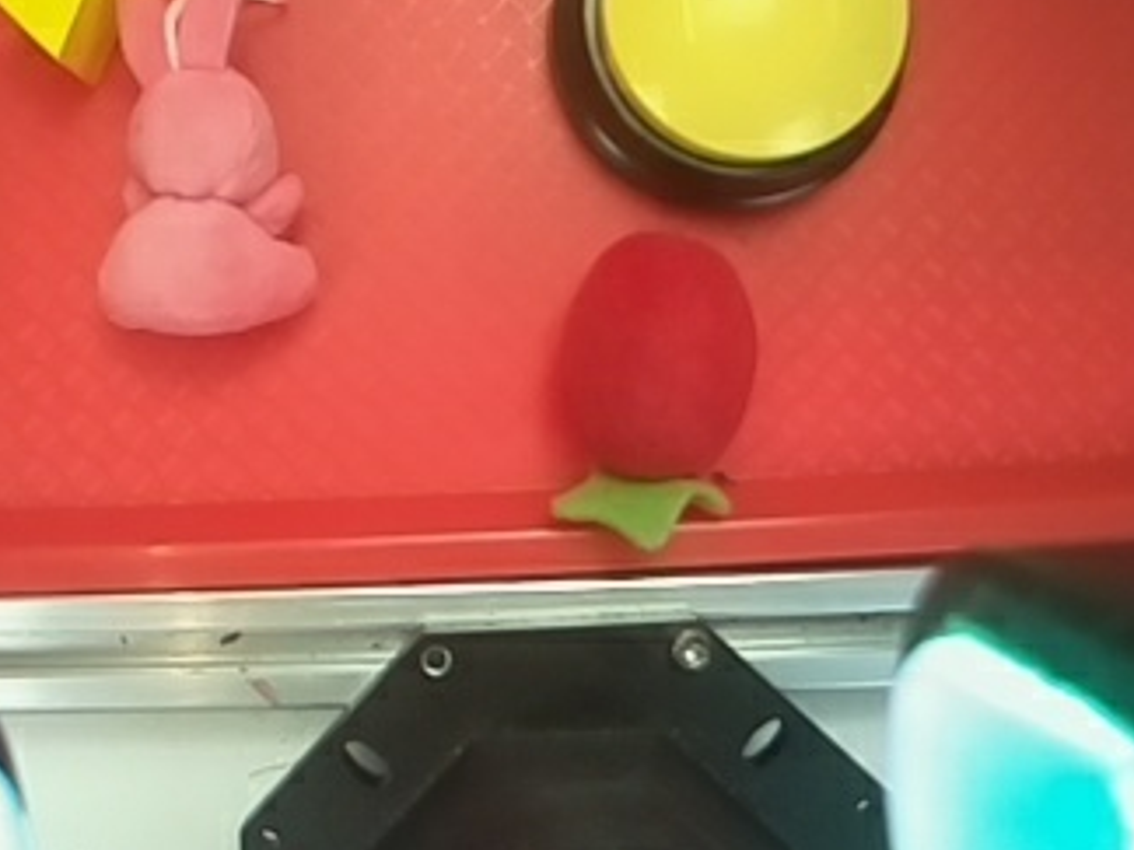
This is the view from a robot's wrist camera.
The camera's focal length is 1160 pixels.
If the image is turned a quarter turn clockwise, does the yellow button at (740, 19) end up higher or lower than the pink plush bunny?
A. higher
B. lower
B.
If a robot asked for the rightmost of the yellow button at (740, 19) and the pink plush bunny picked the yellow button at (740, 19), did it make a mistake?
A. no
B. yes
A.
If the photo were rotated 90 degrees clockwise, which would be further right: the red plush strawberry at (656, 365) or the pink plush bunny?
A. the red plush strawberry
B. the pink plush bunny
B.
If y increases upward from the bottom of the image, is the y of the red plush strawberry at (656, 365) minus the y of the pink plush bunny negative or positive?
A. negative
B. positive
A.
